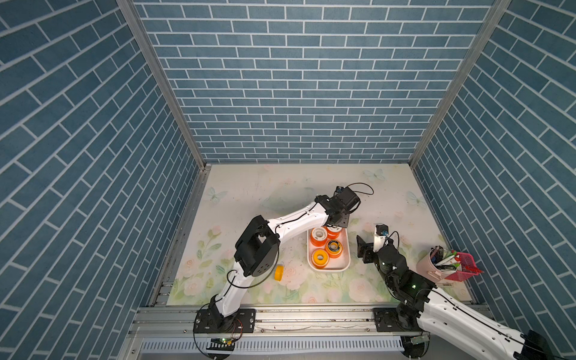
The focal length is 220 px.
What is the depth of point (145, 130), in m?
0.816
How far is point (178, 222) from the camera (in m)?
1.044
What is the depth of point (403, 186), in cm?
115.2
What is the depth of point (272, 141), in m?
1.154
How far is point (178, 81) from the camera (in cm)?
91.1
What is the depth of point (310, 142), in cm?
117.0
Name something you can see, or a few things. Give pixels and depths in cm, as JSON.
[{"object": "aluminium base rail", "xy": [380, 319], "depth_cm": 75.0}, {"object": "pink basket", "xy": [466, 274], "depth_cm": 79.4}]
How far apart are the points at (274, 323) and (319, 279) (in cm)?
21.7
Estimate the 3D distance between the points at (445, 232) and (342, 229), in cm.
49.9
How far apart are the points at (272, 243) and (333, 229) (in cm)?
47.8
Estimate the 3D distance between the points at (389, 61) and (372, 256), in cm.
73.3
